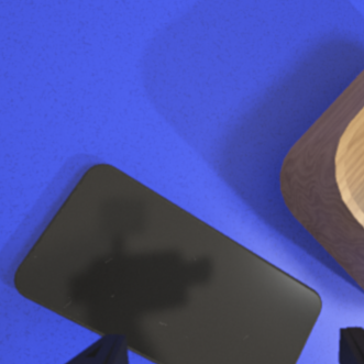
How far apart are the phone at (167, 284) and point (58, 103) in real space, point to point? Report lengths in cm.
11

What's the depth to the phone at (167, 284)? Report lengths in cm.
19

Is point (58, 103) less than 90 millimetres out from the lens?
No

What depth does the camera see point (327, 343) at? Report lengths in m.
0.21

